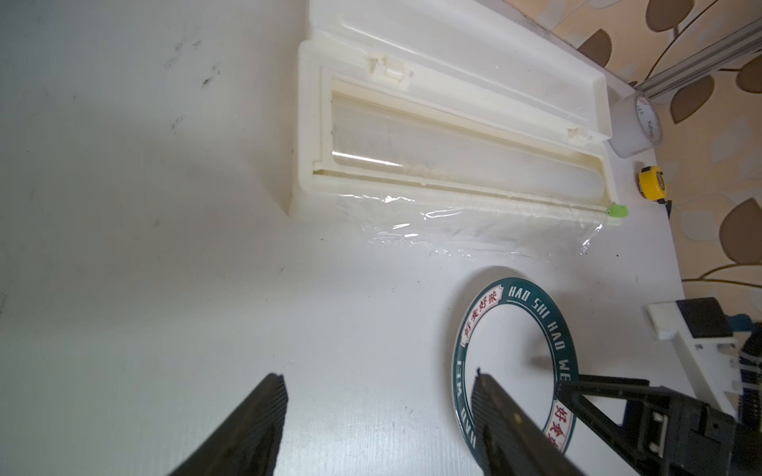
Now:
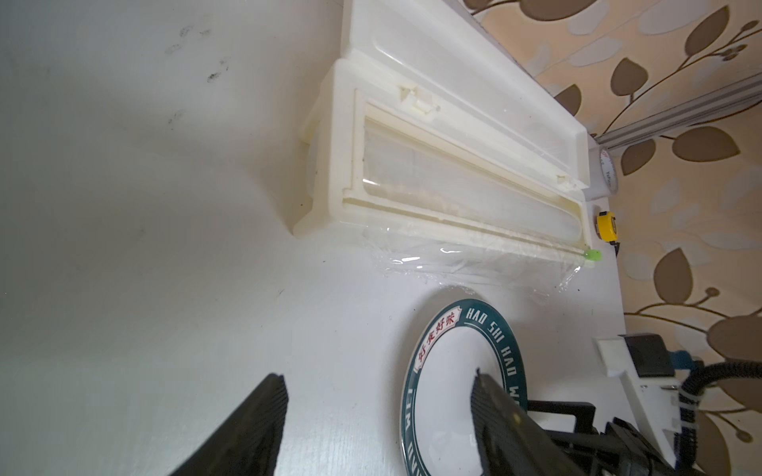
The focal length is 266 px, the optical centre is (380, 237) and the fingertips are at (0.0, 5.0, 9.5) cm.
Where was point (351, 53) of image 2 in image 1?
[314, 34]
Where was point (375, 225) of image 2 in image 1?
[348, 193]
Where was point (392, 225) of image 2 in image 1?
[367, 193]
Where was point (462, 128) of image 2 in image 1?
[444, 91]
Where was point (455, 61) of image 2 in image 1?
[433, 25]
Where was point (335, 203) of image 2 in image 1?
[304, 176]
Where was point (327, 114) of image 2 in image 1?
[296, 95]
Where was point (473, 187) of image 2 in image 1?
[462, 149]
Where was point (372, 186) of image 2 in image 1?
[343, 157]
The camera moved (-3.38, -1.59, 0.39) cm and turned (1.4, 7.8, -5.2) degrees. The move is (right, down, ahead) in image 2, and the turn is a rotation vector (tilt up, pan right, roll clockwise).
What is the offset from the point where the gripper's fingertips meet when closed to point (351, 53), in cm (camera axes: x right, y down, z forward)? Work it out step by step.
Match in image 1: (314, 34)
Lens distortion: small
Without the rotation = (314, 34) rotated by (-1.4, -7.8, 5.2) degrees = (295, 30)
Shift in x = 295 - 351 = -56 px
Pixels from centre = 295 - 380 = -85 px
Depth = (focal length × move right - pixels from centre × move ahead) / shift = (266 × (-3.38) - (-85) × 0.39) / (-56) = (-899.08 - (-33.15)) / (-56) = -865.93 / (-56) = 15.5 cm
Right of the camera ≈ -1.7 cm
Down from the camera ≈ -10.0 cm
From the fingertips = (right, down, depth) - fingertips = (-1.7, -10.0, 15.5) - (0.0, 5.0, 9.5) = (-1.7, -15.0, 6.0) cm
Would closing now pinch that exact spot? no
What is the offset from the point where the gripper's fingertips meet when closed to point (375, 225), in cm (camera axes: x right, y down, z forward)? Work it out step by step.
Match in image 1: (348, 193)
Lens distortion: small
Without the rotation = (348, 193) rotated by (-1.4, -7.8, 5.2) degrees = (315, 194)
Shift in x = 315 - 375 = -60 px
Pixels from centre = 315 - 380 = -65 px
Depth = (focal length × move right - pixels from centre × move ahead) / shift = (266 × (-3.38) - (-65) × 0.39) / (-60) = (-899.08 - (-25.35)) / (-60) = -873.73 / (-60) = 14.6 cm
Right of the camera = (x - centre x) × depth / focal length = (375 - 380) × 14.6 / 266 = -0.3 cm
Down from the camera = (y - centre y) × depth / focal length = (225 - 237) × 14.6 / 266 = -0.7 cm
From the fingertips = (right, down, depth) - fingertips = (-0.3, -0.7, 14.6) - (0.0, 5.0, 9.5) = (-0.3, -5.7, 5.1) cm
Would closing now pinch that exact spot? no
